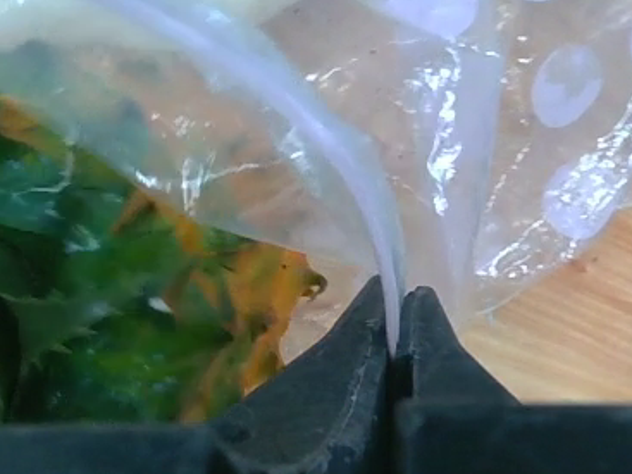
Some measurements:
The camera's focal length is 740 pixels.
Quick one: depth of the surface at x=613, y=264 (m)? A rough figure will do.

0.29 meters.

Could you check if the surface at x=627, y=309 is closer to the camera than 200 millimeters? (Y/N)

N.

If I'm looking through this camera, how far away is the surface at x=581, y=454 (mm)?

32 millimeters.

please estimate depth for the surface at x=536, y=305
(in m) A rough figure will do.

0.29 meters.

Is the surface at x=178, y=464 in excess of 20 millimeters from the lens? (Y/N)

Y.

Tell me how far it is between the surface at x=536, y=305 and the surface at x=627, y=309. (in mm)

42 millimeters.

